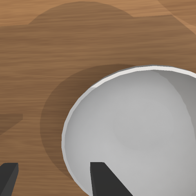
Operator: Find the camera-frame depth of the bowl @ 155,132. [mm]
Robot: 275
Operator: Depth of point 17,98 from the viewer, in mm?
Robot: 272
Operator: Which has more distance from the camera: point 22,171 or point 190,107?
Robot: point 22,171
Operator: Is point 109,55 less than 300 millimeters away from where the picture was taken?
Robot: Yes.
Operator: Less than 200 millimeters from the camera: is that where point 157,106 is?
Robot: No.
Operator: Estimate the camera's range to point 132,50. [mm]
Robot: 245
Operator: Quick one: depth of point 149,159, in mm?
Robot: 287
